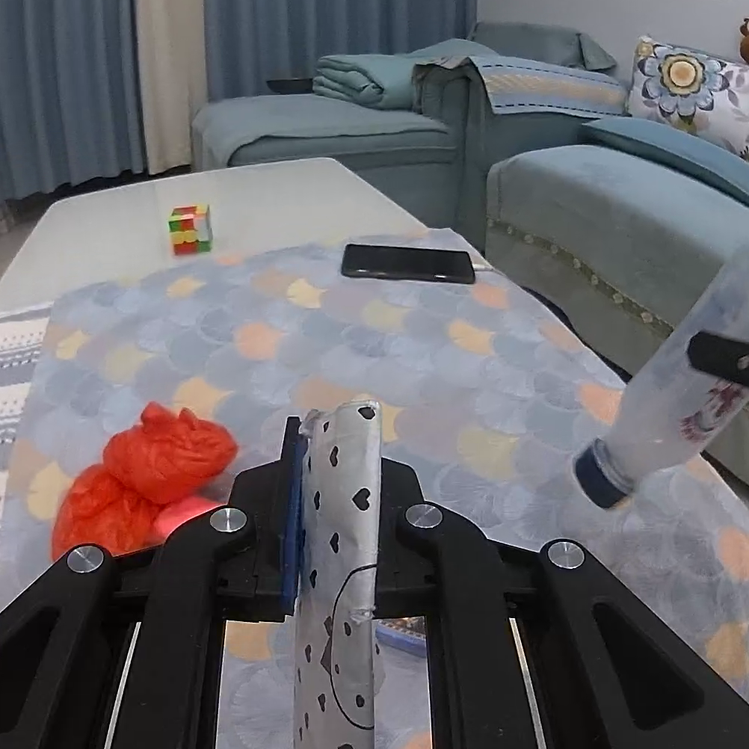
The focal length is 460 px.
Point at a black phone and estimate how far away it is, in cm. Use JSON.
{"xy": [407, 263], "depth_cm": 56.5}
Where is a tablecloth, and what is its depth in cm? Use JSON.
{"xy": [399, 344], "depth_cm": 43.9}
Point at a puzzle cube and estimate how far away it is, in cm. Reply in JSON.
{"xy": [190, 229], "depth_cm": 62.5}
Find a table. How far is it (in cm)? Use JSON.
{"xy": [116, 211], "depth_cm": 82.9}
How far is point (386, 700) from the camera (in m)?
0.174
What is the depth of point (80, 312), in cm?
50.3
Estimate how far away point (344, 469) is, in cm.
8.1
